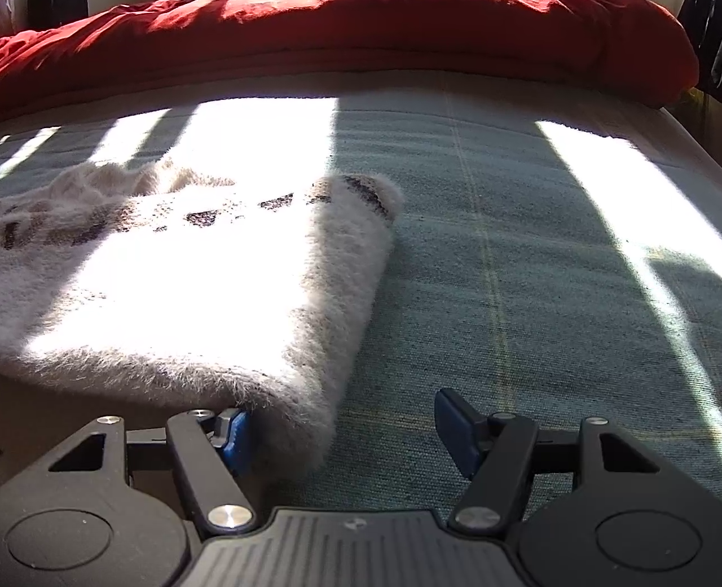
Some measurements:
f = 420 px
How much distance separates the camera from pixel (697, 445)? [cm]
roughly 16.1 centimeters
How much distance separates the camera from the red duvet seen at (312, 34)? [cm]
roughly 54.0 centimeters
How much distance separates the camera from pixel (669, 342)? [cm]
roughly 21.0 centimeters
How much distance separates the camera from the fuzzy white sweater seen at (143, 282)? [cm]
roughly 19.4 centimeters
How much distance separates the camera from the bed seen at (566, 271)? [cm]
roughly 25.5 centimeters
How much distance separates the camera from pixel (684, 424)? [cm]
roughly 17.0 centimeters
